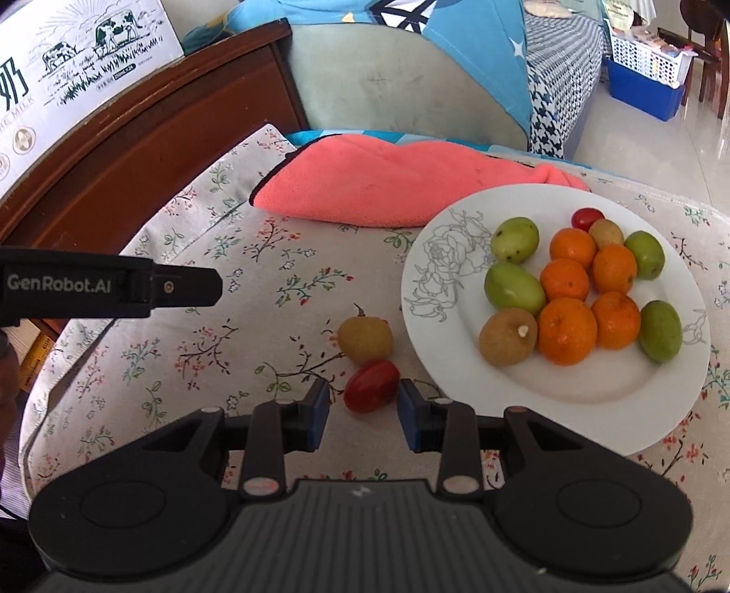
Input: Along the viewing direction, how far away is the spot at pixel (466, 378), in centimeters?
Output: 15.5 cm
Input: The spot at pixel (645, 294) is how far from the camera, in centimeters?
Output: 15.9 cm
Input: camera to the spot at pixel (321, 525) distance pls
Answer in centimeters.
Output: 4.7 cm
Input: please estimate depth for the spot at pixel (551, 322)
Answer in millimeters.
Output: 145 mm
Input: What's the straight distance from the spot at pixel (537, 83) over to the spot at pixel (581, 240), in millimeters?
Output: 280 mm
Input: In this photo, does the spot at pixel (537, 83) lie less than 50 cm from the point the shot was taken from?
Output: yes
